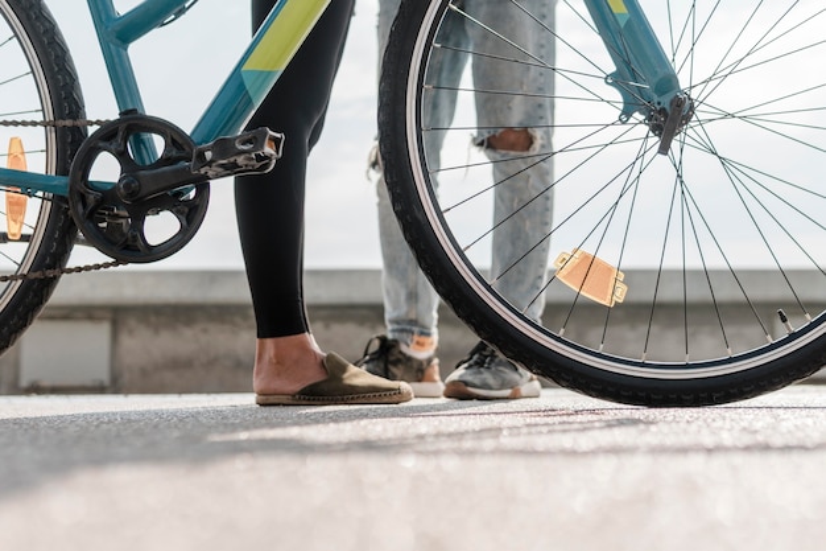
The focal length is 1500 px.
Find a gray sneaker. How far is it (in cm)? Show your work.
Position in the image: (490, 378)
Opposite edges: (447, 377), (539, 382)
Size in the image = sqrt((539 - 447)^2 + (382 - 377)^2) = 92 px
Actual size: about 13.8 cm
Depth = focal length * actual size / size in the image = 1500 * 13.8 / 92 = 225.0 cm
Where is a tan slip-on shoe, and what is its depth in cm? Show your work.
Position in the image: (342, 389)
Opposite edges: (256, 394), (408, 385)
Size in the image = sqrt((408 - 256)^2 + (394 - 385)^2) = 152 px
Actual size: about 21.0 cm
Depth = focal length * actual size / size in the image = 1500 * 21.0 / 152 = 207.2 cm
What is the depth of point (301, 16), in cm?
194.7
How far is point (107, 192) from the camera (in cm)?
193.4
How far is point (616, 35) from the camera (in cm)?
196.1
